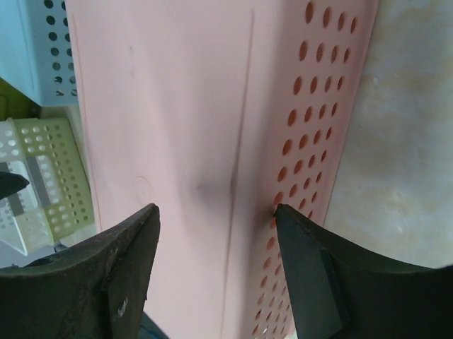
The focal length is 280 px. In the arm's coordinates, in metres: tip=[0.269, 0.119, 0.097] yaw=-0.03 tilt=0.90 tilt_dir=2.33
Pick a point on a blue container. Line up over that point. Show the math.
Blue container: at (37, 65)
Going straight down, the gripper lands at: (219, 209)
Gap right in the image ≈ -0.256 m
Gap up in the image ≈ 0.085 m
Image right, in the arm's axes = (cos(yaw), sin(yaw)) = (cos(-0.03), sin(-0.03)) = (1.000, -0.030)
Image up, in the arm's axes = (-sin(yaw), cos(yaw)) = (0.030, 1.000)
Move = gap right × image right + gap up × image up = -0.256 × (1.000, -0.030) + 0.085 × (0.030, 1.000) = (-0.253, 0.093) m
Target = tip + move = (0.269, 0.119) + (-0.253, 0.093) = (0.016, 0.212) m
Length of the move = √((-0.253)² + 0.093²) = 0.270 m
Lined up before moving (within 0.02 m)? 0.270 ≥ 0.02, so no
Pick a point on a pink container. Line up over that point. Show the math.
Pink container: at (216, 102)
Going straight down, the gripper lands at: (219, 209)
Gap right in the image ≈ 0.003 m
Gap up in the image ≈ 0.056 m
Image right, in the arm's axes = (cos(yaw), sin(yaw)) = (cos(-0.03), sin(-0.03)) = (1.000, -0.030)
Image up, in the arm's axes = (-sin(yaw), cos(yaw)) = (0.030, 1.000)
Move = gap right × image right + gap up × image up = 0.003 × (1.000, -0.030) + 0.056 × (0.030, 1.000) = (0.005, 0.056) m
Target = tip + move = (0.269, 0.119) + (0.005, 0.056) = (0.274, 0.175) m
Length of the move = √(0.005² + 0.056²) = 0.056 m
Lined up before moving (within 0.02 m)? 0.056 ≥ 0.02, so no
